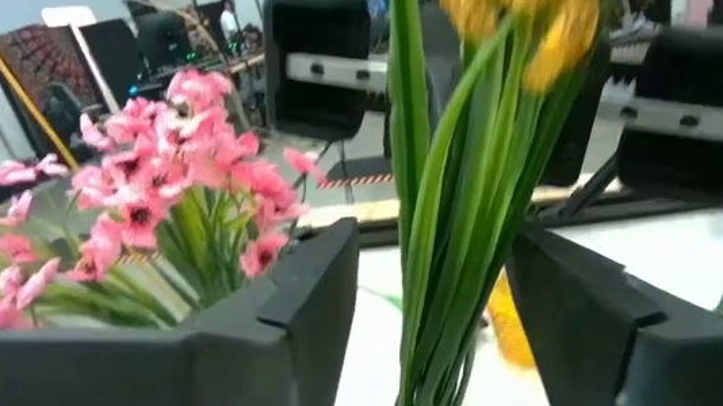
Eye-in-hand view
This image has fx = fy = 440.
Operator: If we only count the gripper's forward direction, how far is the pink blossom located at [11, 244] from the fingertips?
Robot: 0.123 metres from the fingertips.
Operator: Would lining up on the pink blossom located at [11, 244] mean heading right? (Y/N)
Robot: N.
